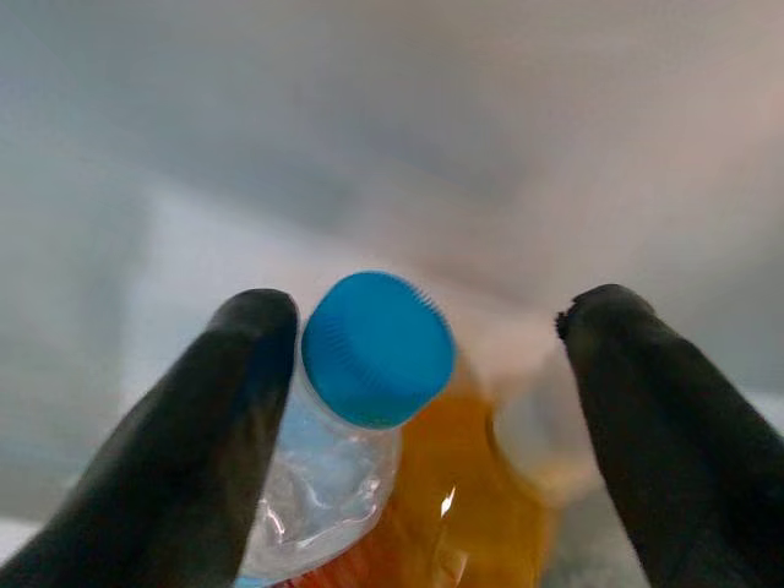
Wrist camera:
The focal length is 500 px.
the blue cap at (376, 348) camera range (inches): 3.6
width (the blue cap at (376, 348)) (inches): 1.2
